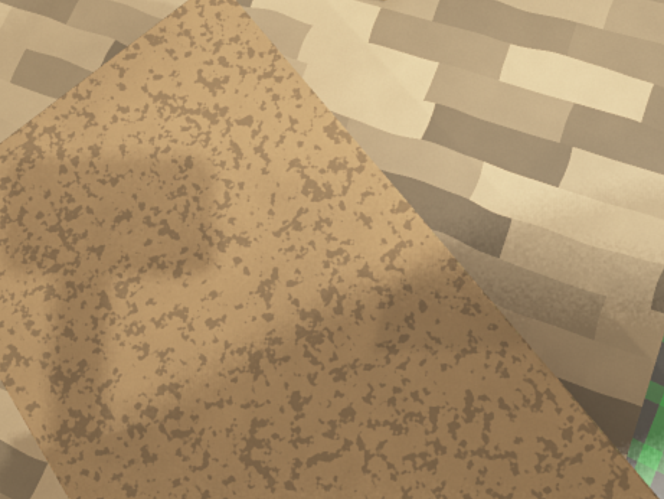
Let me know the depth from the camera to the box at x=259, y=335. 24.7 centimetres
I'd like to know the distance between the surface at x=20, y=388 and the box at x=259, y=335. 8.8 centimetres
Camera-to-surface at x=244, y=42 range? 27.0 centimetres
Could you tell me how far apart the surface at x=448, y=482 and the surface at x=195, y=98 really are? 16.3 centimetres
